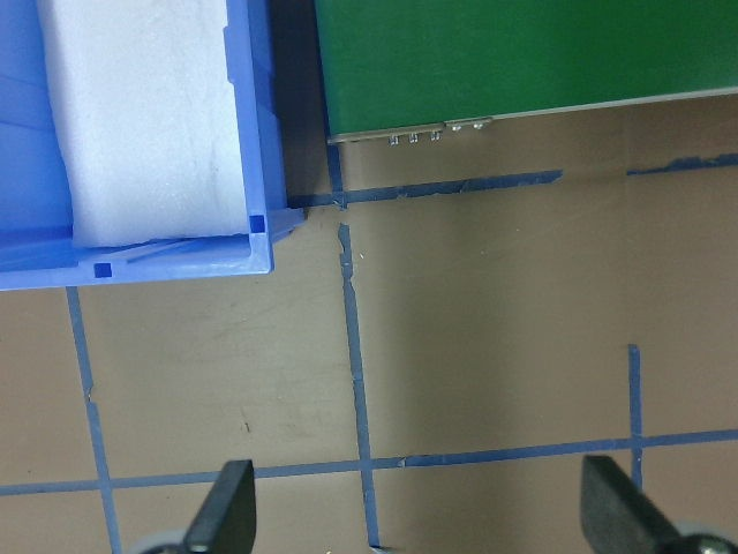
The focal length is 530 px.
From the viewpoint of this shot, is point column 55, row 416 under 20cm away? Nope.
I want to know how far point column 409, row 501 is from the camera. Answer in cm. Approximately 48.6cm.
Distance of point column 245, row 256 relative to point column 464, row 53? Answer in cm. Approximately 19.8cm.
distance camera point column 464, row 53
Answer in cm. Approximately 35.7cm.
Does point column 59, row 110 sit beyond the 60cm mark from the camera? Nope.
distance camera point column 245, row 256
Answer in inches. Approximately 12.5in.
